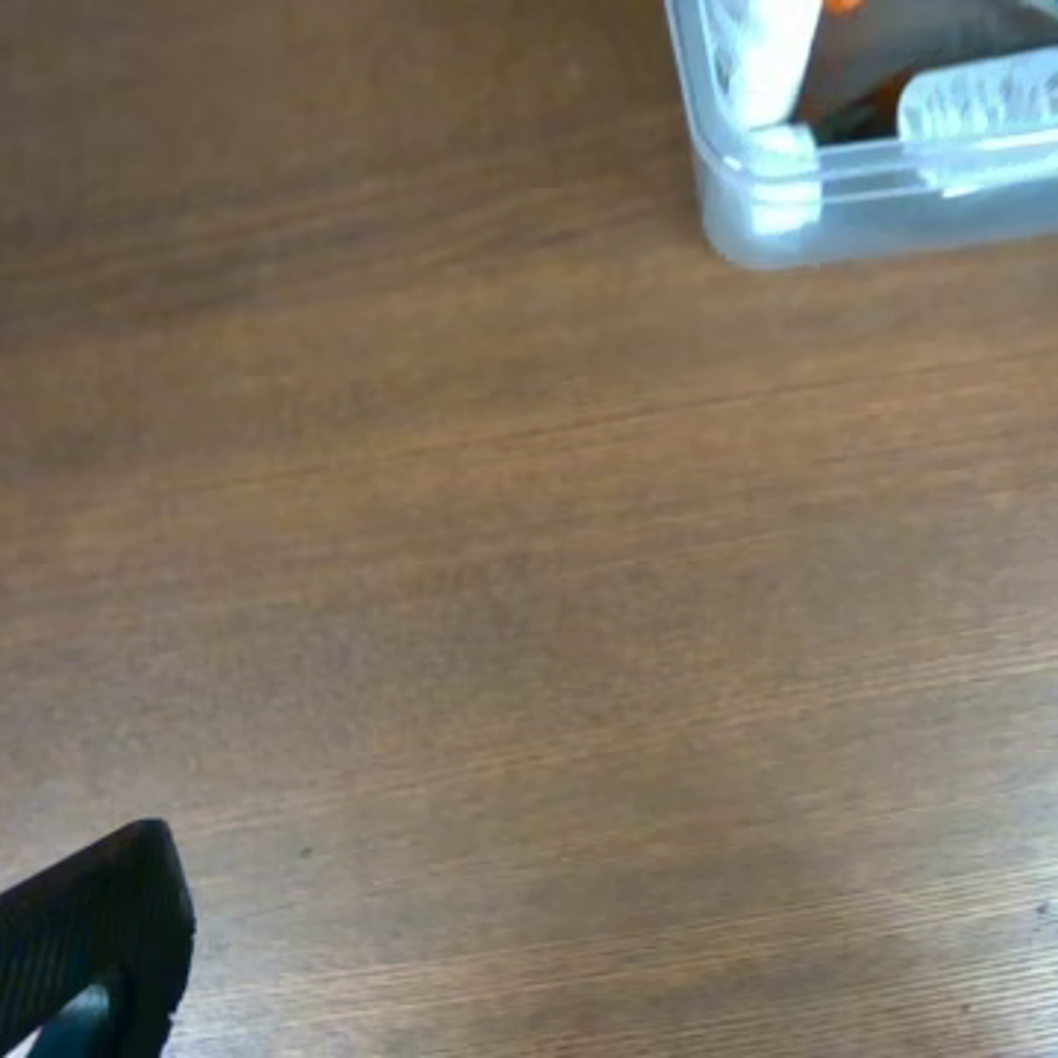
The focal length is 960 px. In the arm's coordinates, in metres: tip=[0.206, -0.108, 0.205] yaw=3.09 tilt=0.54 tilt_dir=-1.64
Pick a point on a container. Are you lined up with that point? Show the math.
Container: at (809, 204)
Spot straight below the gripper: (648, 689)
Error right in the picture: about 0.046 m
Error up in the picture: about 0.144 m
Picture right, in the arm's axes = (cos(yaw), sin(yaw)) = (cos(3.09), sin(3.09)) = (-0.999, 0.052)
Picture up, in the arm's axes = (-sin(yaw), cos(yaw)) = (-0.052, -0.999)
Move = error right * picture right + error up * picture up = 0.046 * (-0.999, 0.052) + 0.144 * (-0.052, -0.999) = (-0.053, -0.141) m
Target = tip + move = (0.206, -0.108) + (-0.053, -0.141) = (0.153, -0.249) m
Distance to move = sqrt((-0.053)^2 + (-0.141)^2) = 0.151 m
Lined up (within 0.02 m)? 0.151 >= 0.02, so no
